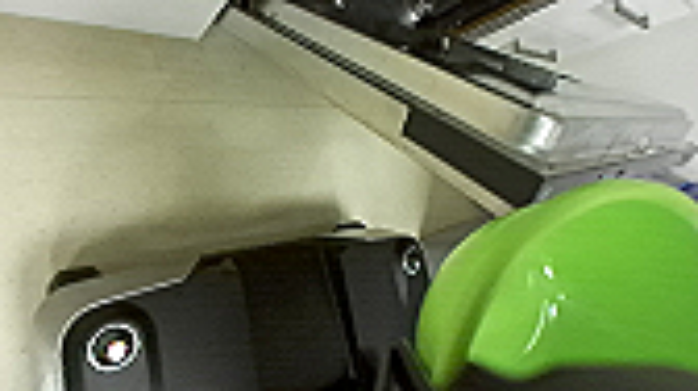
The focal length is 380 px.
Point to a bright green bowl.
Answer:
(583, 280)

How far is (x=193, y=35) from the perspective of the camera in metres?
0.745

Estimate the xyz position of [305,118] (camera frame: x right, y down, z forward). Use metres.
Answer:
(-0.116, -0.205, 1.001)

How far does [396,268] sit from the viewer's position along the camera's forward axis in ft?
2.502

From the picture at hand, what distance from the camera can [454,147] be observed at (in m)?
0.332

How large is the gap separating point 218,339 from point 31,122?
512mm

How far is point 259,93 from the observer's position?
3.045ft

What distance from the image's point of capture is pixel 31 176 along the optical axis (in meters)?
0.649

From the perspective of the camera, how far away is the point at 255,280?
620 millimetres

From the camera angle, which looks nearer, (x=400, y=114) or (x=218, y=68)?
(x=400, y=114)

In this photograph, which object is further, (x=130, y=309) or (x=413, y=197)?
(x=413, y=197)

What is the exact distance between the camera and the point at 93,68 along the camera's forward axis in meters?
0.721

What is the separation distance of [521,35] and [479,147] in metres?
0.832

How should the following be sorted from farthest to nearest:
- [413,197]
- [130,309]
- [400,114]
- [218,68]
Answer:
[413,197]
[218,68]
[130,309]
[400,114]

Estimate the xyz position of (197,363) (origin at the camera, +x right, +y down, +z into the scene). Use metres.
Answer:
(-0.204, 0.226, 0.506)

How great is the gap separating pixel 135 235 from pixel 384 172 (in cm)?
69.8

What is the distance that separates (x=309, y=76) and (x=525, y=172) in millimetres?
304

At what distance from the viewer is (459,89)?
342 millimetres
